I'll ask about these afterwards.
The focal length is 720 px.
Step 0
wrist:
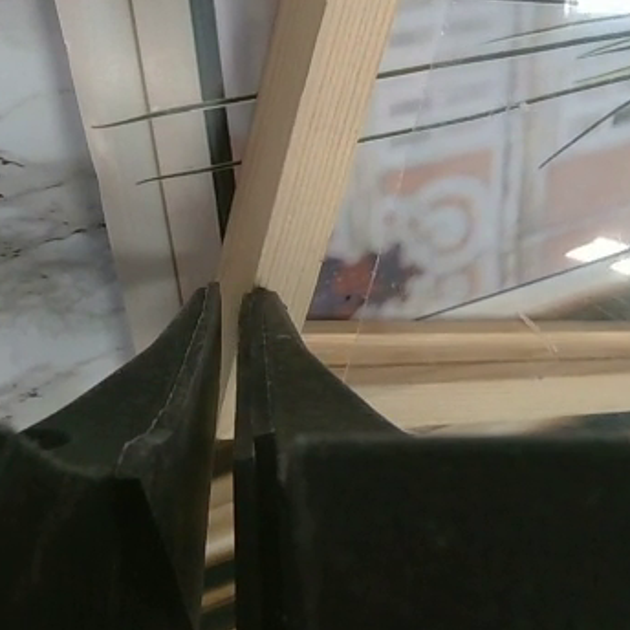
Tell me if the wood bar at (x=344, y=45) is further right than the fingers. Yes
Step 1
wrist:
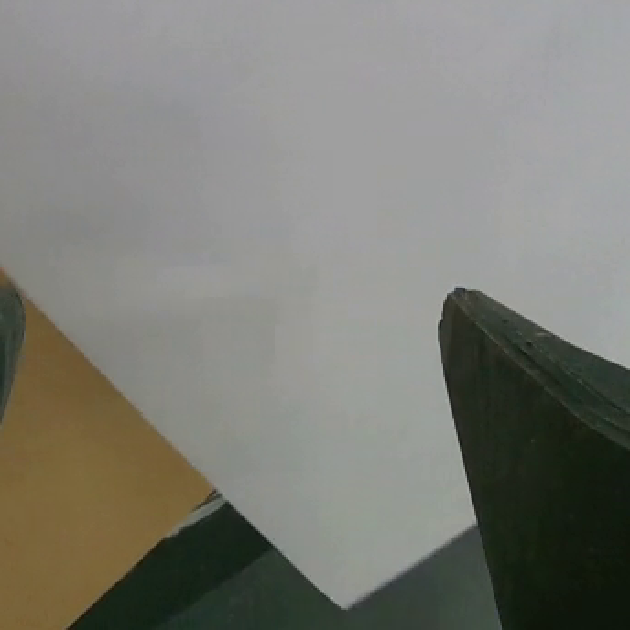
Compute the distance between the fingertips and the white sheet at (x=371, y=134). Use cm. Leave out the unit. 11.6
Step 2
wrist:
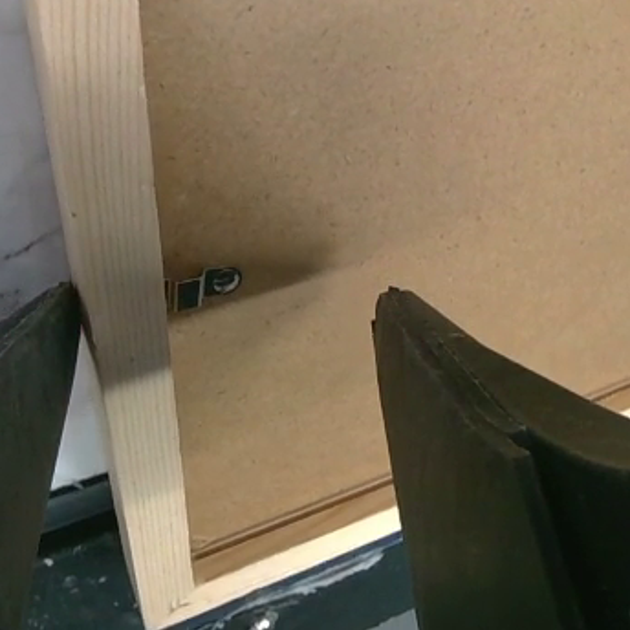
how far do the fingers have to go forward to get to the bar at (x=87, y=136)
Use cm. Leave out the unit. 0.8
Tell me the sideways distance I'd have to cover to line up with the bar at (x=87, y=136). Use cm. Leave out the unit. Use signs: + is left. +2.4
